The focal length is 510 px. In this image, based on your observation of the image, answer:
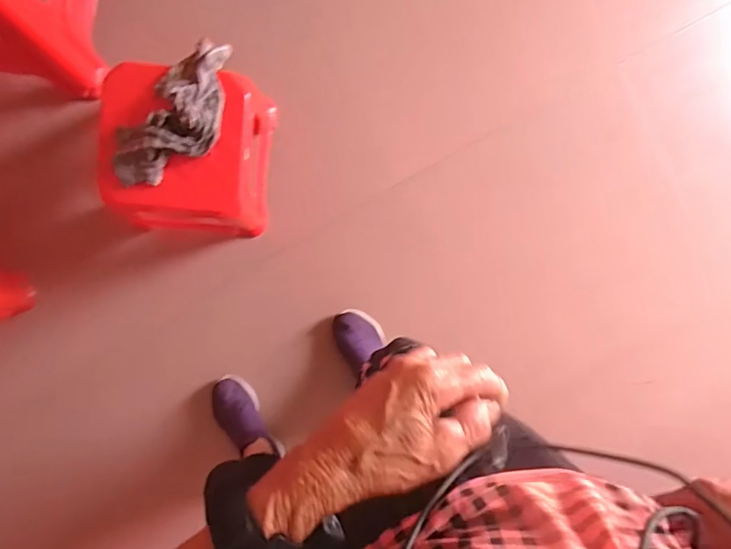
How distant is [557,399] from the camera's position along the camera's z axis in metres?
1.647

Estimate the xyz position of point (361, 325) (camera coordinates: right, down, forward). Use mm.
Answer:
(-10, 113, 1145)

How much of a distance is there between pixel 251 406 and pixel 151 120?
2.116 feet

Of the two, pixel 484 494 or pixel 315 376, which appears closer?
pixel 484 494

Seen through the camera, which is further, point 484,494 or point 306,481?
point 484,494

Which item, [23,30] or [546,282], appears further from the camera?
[546,282]

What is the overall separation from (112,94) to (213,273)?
46.7 centimetres

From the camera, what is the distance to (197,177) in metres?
0.874

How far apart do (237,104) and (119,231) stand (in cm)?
55.1

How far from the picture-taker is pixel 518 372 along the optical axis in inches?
65.61

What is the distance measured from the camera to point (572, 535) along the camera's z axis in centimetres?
32.2

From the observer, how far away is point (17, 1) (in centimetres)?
81.0

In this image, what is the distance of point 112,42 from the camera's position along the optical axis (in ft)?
3.384

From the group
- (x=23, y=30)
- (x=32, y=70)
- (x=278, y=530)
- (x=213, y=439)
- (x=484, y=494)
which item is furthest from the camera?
(x=213, y=439)

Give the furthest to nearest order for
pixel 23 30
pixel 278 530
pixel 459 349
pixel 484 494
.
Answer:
pixel 459 349 → pixel 23 30 → pixel 484 494 → pixel 278 530

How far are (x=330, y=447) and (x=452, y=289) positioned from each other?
1.364 meters

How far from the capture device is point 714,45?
7.130 ft

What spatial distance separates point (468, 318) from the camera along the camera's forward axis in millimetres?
1649

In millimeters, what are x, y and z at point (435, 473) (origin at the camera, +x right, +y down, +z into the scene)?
(38, 111, 288)

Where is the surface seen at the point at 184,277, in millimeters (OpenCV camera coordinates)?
(-433, 7, 1195)

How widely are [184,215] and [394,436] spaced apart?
2.537 ft

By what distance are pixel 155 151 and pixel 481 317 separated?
114.9cm

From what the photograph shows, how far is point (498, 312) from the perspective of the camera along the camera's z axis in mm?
1665
